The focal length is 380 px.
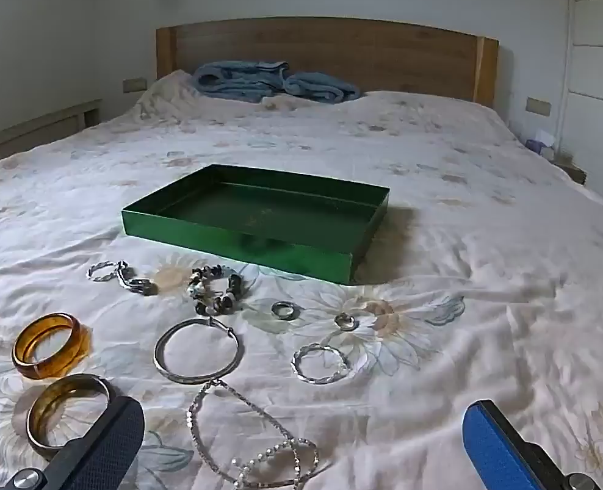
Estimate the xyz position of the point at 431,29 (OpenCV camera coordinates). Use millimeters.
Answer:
(669, -1154, 1665)

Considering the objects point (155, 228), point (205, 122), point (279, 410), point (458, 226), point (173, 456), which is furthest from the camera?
point (205, 122)

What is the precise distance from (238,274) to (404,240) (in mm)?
205

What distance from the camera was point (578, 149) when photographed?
1.642 metres

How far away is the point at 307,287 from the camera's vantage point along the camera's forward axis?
36.0 cm

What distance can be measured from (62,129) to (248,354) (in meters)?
2.121

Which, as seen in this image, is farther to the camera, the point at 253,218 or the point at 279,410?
the point at 253,218

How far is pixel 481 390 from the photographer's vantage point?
24.0cm

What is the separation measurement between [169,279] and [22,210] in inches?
17.43

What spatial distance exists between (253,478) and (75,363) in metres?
0.176

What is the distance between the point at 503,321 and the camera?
306mm

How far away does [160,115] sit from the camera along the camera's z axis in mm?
1493

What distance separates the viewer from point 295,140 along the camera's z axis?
0.981 metres

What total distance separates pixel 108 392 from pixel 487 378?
0.923 feet

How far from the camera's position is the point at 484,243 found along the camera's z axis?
45.1 centimetres

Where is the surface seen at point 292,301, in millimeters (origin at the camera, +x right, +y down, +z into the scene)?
(-8, 51, 339)

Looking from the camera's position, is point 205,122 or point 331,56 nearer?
point 205,122

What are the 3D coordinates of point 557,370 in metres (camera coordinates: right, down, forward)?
(0.218, 0.099, 0.252)

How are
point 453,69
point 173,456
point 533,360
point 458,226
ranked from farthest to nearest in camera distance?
point 453,69
point 458,226
point 533,360
point 173,456

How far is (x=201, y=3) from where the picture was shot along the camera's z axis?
5.803 feet

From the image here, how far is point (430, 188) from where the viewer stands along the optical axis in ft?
2.078

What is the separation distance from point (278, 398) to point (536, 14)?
2.371 metres

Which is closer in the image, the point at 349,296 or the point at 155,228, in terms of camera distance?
the point at 349,296
